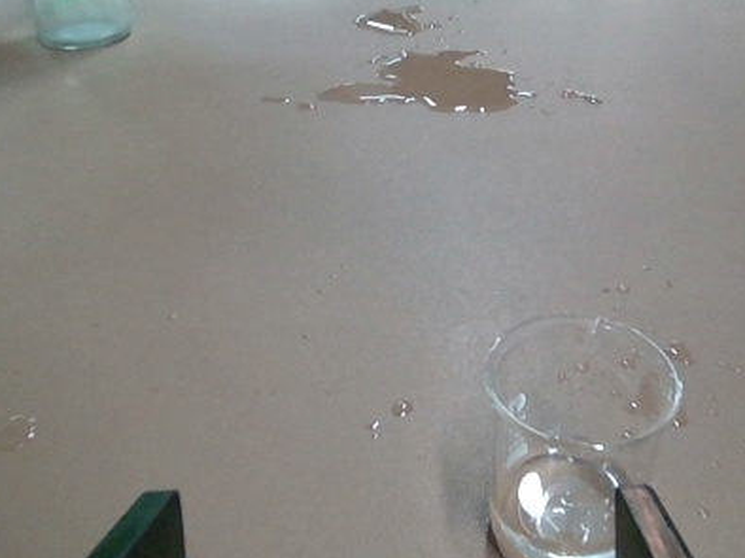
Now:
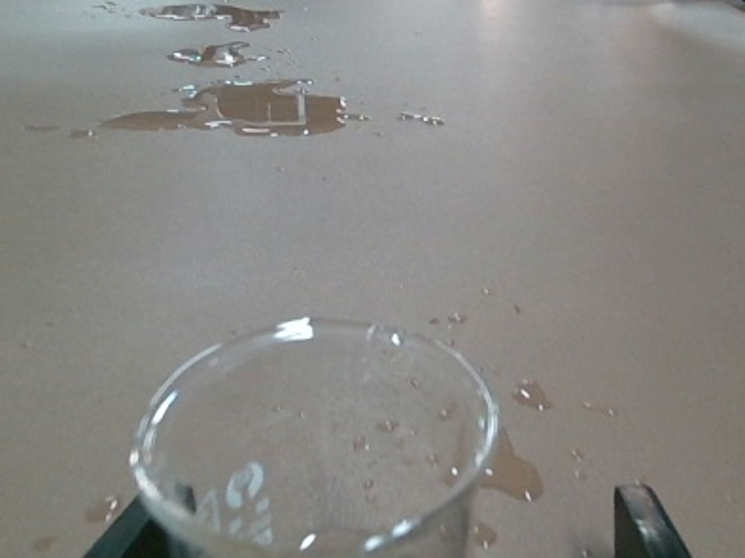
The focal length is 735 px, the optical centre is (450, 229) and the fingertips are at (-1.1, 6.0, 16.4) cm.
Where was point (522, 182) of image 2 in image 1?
[672, 166]
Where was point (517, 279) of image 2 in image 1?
[668, 258]
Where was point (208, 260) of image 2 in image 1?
[427, 231]
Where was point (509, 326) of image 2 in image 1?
[663, 297]
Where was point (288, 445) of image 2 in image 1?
[538, 387]
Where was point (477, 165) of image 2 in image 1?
[633, 147]
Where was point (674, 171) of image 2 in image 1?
out of view
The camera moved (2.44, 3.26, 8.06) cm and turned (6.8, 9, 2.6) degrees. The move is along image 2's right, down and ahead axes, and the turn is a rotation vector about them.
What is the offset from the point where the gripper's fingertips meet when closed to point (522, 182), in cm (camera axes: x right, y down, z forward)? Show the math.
Match in image 1: (672, 166)
Lens distortion: small
Corrected for the turn = (672, 166) rotated by (-6.8, -9, -2.6) degrees = (549, 247)
Shift in y = 247 − 182 = 65 px
Pixels from centre = 247 − 229 = 18 px
Depth = (focal length × move down − pixels from centre × move ahead) / shift = (735 × 3.26 − 18 × 8.06) / 65 = (2396.1 − 145.08) / 65 = 2251.02 / 65 = 34.6 cm
Right of the camera = (x − centre x) × depth / focal length = (522 − 450) × 34.6 / 735 = 3.4 cm
Down from the camera = (y − centre y) × depth / focal length = (182 − 229) × 34.6 / 735 = -2.2 cm
Offset = (right, down, depth) − fingertips = (3.4, -2.2, 34.6) − (-1.1, 6.0, 16.4) = (4.5, -8.2, 18.2) cm
Between the fingers? no
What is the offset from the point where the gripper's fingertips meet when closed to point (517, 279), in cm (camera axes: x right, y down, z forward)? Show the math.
Match in image 1: (668, 258)
Lens distortion: small
Corrected for the turn = (668, 258) rotated by (-6.8, -9, -2.6) degrees = (552, 337)
Shift in y = 337 − 279 = 58 px
Pixels from centre = 337 − 229 = 108 px
Depth = (focal length × move down − pixels from centre × move ahead) / shift = (735 × 3.26 − 108 × 8.06) / 58 = (2396.1 − 870.48) / 58 = 1525.62 / 58 = 26.3 cm
Right of the camera = (x − centre x) × depth / focal length = (517 − 450) × 26.3 / 735 = 2.4 cm
Down from the camera = (y − centre y) × depth / focal length = (279 − 229) × 26.3 / 735 = 1.8 cm
Offset = (right, down, depth) − fingertips = (2.4, 1.8, 26.3) − (-1.1, 6.0, 16.4) = (3.5, -4.2, 9.9) cm
Between the fingers? no
